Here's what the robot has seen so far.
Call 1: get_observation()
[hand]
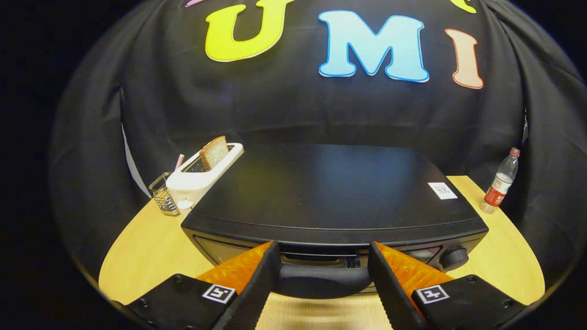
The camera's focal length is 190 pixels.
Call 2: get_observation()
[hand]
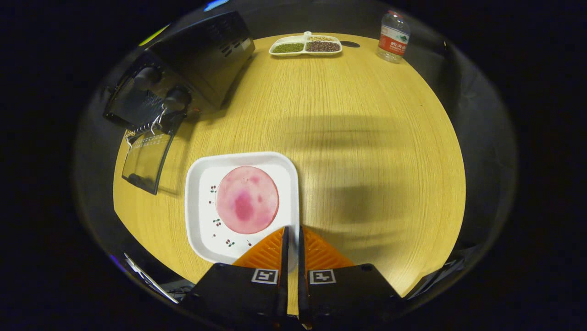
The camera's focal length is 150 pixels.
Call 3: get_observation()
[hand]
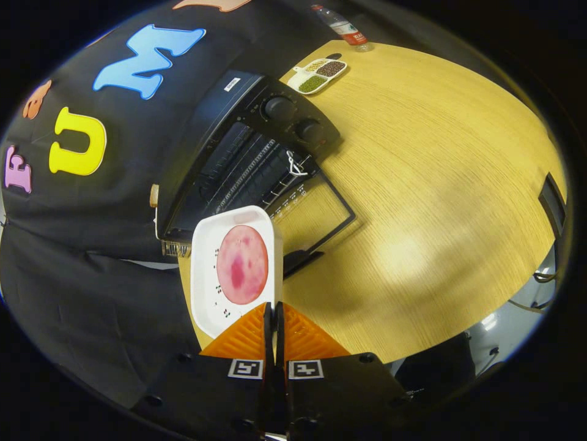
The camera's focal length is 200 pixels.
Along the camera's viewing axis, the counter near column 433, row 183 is 8.3 inches out.
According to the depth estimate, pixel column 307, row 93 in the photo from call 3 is 15.0 inches from the camera.
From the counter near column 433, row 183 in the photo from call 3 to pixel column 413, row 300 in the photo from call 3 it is 6.8 inches.
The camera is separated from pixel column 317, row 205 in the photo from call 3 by 13.3 inches.
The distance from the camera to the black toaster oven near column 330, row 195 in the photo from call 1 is 7.4 inches.
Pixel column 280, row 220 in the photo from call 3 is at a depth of 15.2 inches.
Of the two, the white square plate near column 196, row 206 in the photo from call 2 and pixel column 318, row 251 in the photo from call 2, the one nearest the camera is pixel column 318, row 251 in the photo from call 2.
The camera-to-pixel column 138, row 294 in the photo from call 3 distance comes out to 21.1 inches.
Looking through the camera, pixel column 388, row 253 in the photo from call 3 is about 9.3 inches away.
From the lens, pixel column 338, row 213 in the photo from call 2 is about 5.5 inches away.
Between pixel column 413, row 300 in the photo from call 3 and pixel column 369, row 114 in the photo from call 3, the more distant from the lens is pixel column 369, row 114 in the photo from call 3.
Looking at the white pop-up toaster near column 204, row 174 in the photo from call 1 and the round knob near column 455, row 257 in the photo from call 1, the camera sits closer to the round knob.
